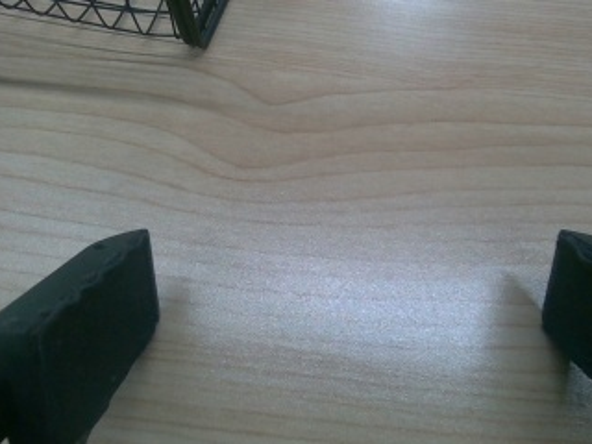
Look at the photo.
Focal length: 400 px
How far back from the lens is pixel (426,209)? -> Roughly 111 mm.
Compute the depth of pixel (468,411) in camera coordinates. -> Approximately 89 mm.
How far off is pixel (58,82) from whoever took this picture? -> Depth: 138 mm.
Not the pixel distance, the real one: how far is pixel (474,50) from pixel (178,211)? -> Close to 113 mm.
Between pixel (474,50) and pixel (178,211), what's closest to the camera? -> That's pixel (178,211).
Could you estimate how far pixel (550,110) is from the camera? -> Approximately 124 mm.
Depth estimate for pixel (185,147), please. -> Approximately 125 mm.
